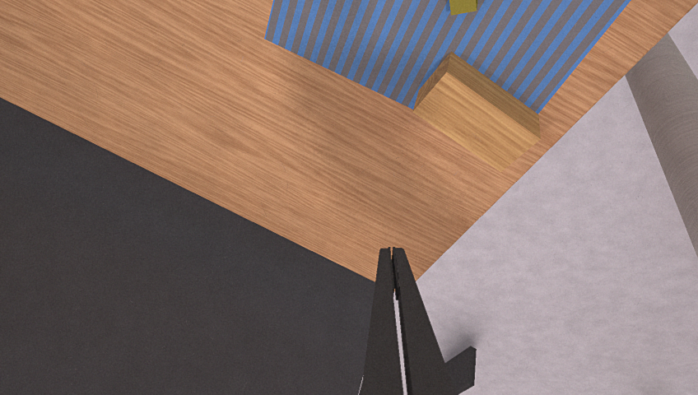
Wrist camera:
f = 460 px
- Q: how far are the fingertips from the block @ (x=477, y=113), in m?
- 0.278 meters.
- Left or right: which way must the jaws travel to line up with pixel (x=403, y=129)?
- Right.
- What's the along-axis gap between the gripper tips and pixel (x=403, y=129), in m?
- 0.296 meters.
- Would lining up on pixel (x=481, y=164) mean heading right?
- Yes.
